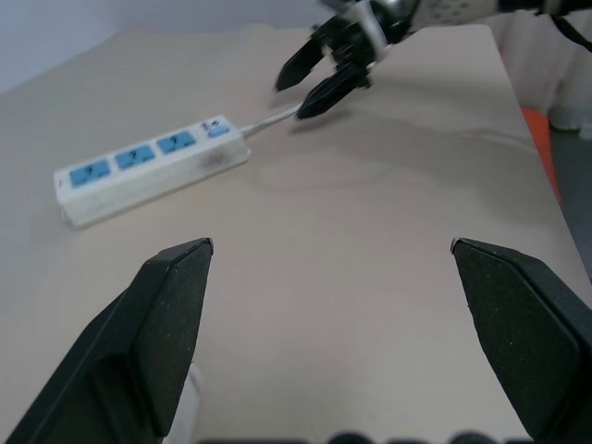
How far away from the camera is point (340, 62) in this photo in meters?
0.39

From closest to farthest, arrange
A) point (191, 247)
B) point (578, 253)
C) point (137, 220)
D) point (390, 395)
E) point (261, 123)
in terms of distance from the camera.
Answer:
point (191, 247)
point (390, 395)
point (578, 253)
point (137, 220)
point (261, 123)

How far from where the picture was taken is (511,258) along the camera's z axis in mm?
78

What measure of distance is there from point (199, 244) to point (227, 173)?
287 millimetres

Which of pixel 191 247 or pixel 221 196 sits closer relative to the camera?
pixel 191 247

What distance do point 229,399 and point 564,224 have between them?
0.28 metres

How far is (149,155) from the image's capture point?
0.35 meters

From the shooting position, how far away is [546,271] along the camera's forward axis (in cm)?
7.4

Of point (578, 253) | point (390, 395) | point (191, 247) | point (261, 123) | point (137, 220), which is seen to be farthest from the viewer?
point (261, 123)

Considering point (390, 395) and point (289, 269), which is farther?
point (289, 269)

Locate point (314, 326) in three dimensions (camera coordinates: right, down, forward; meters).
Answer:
(0.012, 0.067, 0.238)

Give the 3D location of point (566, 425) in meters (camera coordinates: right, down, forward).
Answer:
(0.047, 0.035, 0.062)

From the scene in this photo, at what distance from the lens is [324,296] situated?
0.836 feet

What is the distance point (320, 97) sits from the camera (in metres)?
0.39

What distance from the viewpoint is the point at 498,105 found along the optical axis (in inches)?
16.69

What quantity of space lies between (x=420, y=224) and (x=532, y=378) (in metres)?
0.24

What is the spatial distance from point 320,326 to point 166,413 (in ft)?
0.57

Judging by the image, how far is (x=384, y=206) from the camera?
0.32m

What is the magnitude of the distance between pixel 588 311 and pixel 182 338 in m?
0.08

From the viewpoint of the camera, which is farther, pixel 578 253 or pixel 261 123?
pixel 261 123

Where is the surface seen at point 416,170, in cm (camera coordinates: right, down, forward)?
(11.6, -5.0, 34.8)

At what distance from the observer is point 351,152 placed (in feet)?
1.24
